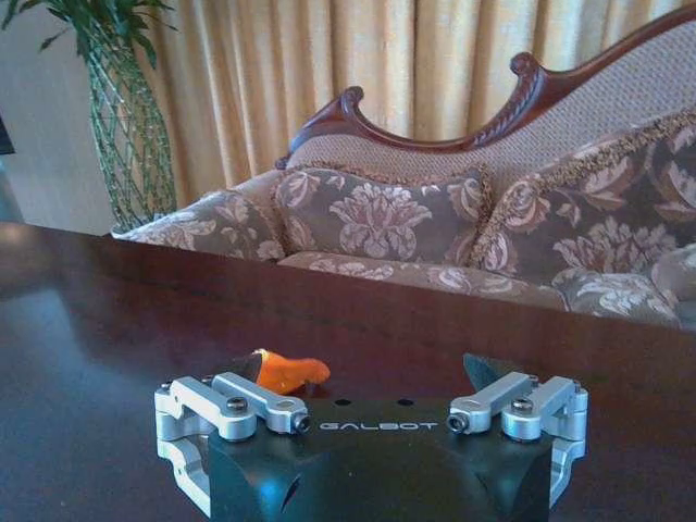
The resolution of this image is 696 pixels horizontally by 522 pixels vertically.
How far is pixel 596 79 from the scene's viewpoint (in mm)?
1197

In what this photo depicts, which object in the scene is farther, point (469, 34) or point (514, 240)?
point (469, 34)

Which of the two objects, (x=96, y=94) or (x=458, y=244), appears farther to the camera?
(x=96, y=94)

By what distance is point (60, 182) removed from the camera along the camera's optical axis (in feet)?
7.809

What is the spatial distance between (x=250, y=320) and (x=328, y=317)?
0.202 feet

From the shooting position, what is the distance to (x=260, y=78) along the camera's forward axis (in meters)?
2.201

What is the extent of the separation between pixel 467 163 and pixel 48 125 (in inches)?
88.28

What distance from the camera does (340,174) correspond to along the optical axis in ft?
4.565

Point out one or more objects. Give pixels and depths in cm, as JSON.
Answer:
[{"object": "orange scrap", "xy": [285, 373], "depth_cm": 24.1}]

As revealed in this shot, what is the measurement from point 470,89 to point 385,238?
0.934 m

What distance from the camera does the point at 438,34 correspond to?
5.911 feet

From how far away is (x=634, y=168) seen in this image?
1.016 m

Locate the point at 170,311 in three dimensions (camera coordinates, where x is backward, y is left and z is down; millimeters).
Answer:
(-353, 144, 40)

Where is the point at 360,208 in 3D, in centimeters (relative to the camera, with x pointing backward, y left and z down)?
(-134.5, -5.4, -17.5)

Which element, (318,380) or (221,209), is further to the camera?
(221,209)

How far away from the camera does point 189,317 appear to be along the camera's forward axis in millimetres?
343

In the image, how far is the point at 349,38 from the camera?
1.949 metres

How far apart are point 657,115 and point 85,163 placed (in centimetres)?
272.9
